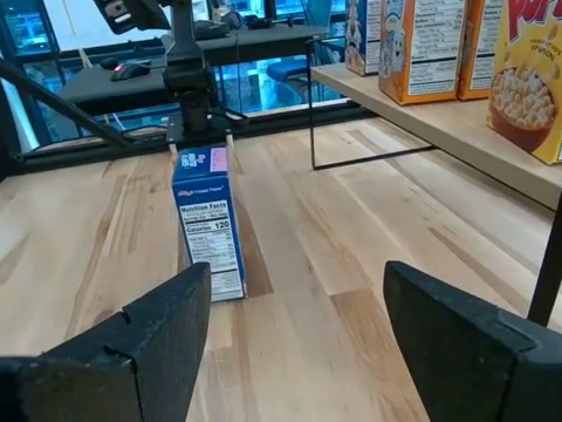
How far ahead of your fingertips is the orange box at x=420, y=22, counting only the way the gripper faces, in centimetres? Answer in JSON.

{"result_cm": 20}

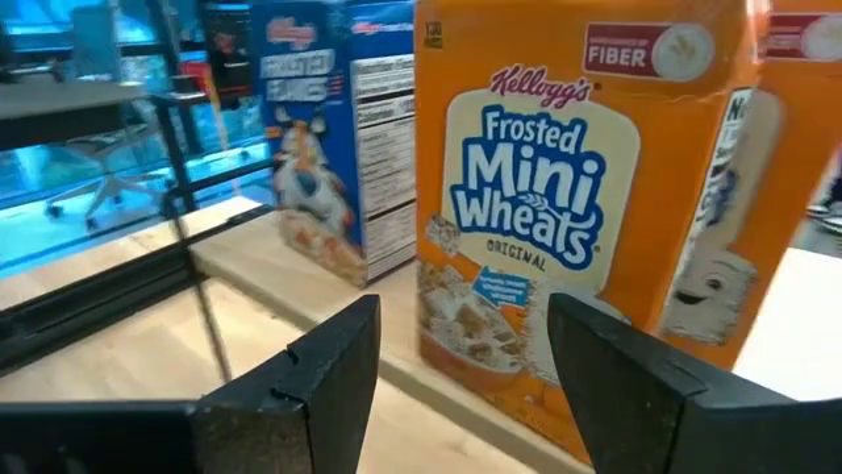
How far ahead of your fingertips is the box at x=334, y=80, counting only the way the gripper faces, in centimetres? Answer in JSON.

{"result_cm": 8}

